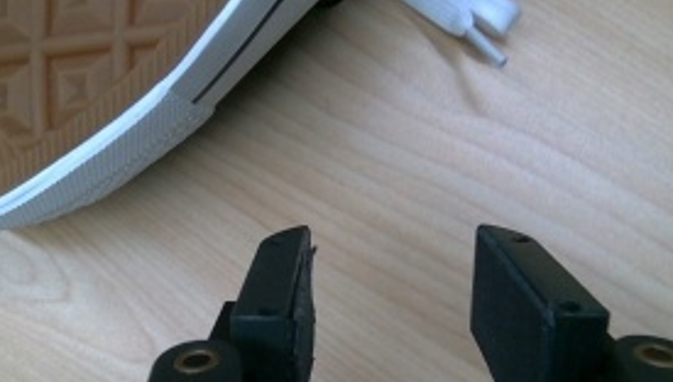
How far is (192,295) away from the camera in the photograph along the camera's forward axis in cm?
17.1

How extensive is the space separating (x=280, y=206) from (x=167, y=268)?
42mm

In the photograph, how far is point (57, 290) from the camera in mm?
175

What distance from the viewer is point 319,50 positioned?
0.621ft

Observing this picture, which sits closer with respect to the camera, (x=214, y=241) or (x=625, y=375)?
(x=625, y=375)

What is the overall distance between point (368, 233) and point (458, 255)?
30 mm

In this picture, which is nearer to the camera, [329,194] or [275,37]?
[275,37]

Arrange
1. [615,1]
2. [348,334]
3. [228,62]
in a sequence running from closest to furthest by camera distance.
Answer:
1. [228,62]
2. [348,334]
3. [615,1]

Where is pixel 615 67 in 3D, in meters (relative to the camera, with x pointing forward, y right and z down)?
(0.181, 0.095, -0.042)

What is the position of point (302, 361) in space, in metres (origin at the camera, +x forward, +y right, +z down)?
(0.078, -0.005, 0.025)

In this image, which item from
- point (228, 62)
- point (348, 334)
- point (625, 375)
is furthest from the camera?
point (348, 334)

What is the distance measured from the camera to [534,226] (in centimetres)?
17.0

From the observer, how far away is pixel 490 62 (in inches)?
7.26

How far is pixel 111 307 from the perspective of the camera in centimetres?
17.2

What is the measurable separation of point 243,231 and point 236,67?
0.056m

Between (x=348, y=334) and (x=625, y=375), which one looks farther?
(x=348, y=334)

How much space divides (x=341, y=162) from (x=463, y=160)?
1.59 inches

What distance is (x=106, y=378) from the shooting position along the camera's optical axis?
0.167 meters

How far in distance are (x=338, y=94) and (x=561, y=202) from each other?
0.082 metres

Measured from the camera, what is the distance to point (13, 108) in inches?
5.53

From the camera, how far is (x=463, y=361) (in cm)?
16.1

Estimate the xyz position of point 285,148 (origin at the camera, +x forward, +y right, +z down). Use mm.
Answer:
(181, -17, -14)
